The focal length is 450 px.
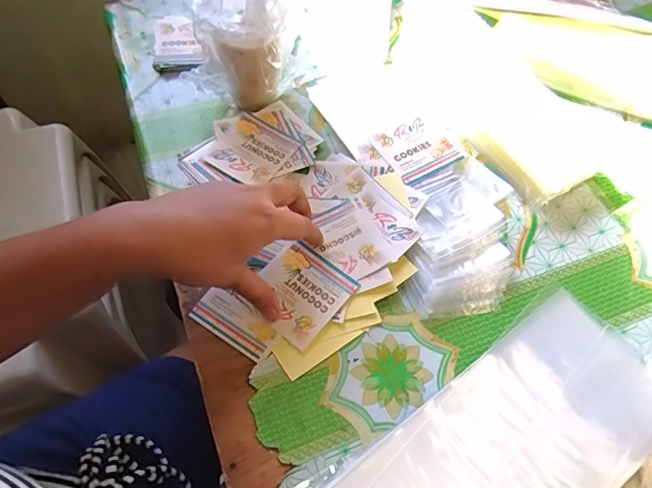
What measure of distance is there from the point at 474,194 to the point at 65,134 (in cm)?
49.2

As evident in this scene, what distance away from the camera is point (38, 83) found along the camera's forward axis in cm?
108.5

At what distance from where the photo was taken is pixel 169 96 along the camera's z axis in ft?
1.532

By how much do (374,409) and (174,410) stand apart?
18.3 centimetres

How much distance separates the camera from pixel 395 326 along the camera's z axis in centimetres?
36.1

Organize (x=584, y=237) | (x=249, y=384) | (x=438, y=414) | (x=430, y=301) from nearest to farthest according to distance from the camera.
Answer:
1. (x=438, y=414)
2. (x=249, y=384)
3. (x=430, y=301)
4. (x=584, y=237)

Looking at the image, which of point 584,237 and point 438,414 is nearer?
point 438,414

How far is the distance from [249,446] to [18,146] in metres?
0.465

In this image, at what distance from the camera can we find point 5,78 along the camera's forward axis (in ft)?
3.414

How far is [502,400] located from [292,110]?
0.332 metres

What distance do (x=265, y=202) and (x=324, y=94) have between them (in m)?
0.216

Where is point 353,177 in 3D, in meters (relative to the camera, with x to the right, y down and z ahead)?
(0.026, -0.062, 0.418)

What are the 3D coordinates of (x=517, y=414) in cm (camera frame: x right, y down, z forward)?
(12.3, 11.0, 29.1)

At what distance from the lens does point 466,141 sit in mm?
466

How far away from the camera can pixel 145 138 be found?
17.08 inches

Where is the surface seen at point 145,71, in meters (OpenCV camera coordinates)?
(-0.192, -0.184, 0.480)

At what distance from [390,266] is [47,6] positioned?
0.882 meters

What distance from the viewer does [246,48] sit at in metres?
0.384

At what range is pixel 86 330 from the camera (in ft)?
1.618

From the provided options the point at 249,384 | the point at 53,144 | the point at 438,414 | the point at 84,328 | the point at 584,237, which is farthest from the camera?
the point at 53,144

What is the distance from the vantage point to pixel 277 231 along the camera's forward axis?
0.314m

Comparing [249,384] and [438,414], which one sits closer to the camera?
[438,414]

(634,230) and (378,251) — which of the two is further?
(634,230)
